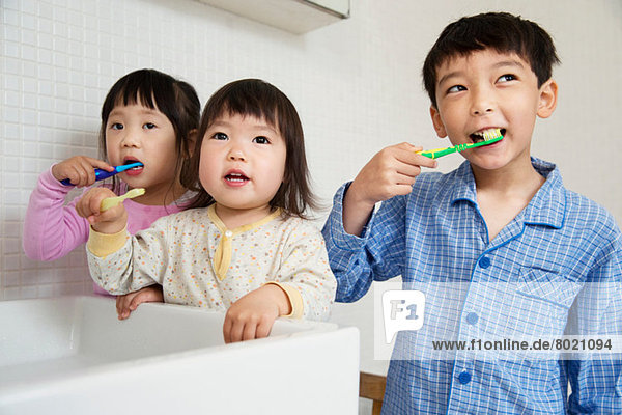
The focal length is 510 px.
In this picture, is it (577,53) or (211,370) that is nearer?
(211,370)

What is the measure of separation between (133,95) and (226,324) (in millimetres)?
447

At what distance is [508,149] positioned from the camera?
69cm

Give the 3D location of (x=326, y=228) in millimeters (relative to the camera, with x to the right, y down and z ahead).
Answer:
(23, 32, 777)

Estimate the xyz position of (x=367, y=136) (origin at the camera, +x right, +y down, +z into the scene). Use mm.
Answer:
(153, -193, 1396)

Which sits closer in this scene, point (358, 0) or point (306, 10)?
point (306, 10)

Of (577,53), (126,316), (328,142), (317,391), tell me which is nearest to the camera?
(317,391)

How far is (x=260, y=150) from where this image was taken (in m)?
0.66

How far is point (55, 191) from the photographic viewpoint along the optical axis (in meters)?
0.67

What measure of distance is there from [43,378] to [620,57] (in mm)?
2434

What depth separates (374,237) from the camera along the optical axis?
79cm

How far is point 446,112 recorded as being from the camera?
71 centimetres

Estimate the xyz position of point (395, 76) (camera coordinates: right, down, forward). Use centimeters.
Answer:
(25, -38, 150)

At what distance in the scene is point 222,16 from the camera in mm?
1067

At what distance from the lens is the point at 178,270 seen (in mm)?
656

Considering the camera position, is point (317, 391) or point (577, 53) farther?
point (577, 53)

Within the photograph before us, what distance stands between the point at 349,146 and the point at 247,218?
70 centimetres

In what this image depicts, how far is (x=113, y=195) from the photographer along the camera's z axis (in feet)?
1.86

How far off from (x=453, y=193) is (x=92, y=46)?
636 millimetres

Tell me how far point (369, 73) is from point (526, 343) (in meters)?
0.92

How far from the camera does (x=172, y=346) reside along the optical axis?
52 cm

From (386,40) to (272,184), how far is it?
94 cm

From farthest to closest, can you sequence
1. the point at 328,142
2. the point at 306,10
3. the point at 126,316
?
the point at 328,142 > the point at 306,10 > the point at 126,316
